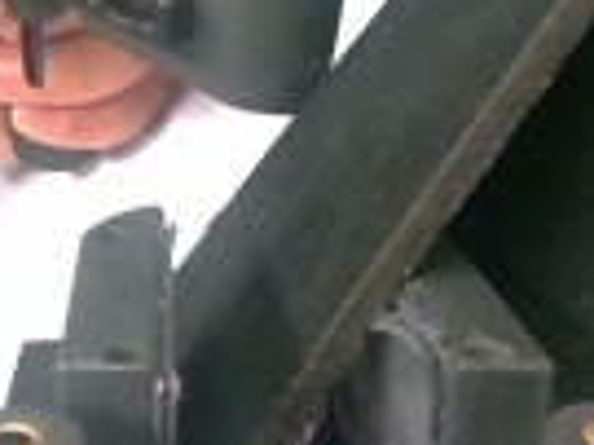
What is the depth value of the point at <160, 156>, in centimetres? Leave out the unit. 23.7
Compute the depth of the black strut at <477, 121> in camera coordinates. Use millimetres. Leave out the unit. 78
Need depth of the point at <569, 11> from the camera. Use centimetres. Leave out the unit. 7.8
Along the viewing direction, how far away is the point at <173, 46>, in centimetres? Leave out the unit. 13.5
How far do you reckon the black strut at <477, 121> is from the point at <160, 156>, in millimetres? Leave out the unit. 166
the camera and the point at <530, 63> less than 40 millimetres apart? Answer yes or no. No
